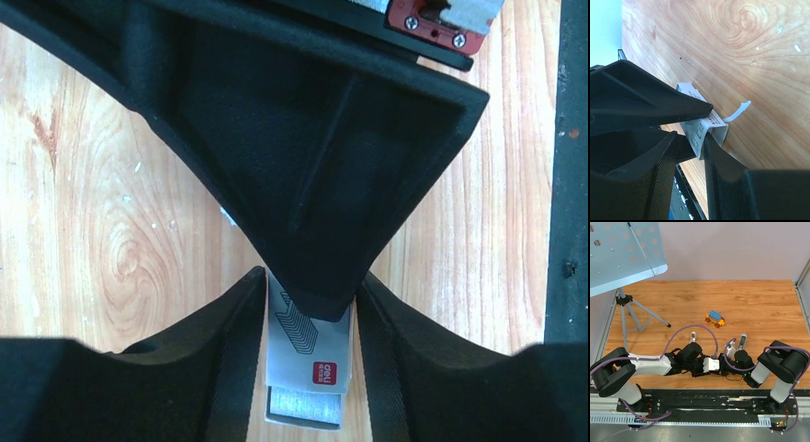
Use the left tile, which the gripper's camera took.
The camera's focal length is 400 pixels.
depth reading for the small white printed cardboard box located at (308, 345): 14 cm.
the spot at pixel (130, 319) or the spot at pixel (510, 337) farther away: The spot at pixel (130, 319).
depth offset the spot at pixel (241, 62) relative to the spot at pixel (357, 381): -8 cm.
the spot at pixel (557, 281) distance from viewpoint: 16 cm.
